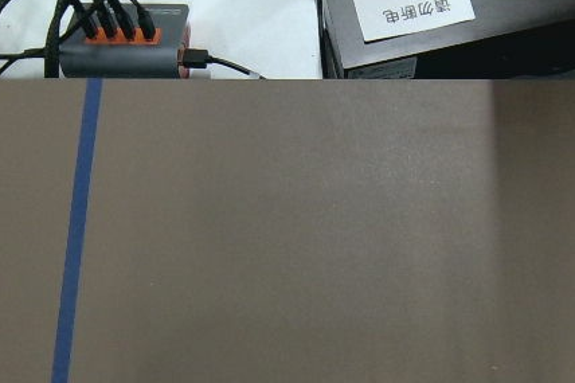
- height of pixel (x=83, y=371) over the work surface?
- about 0 mm
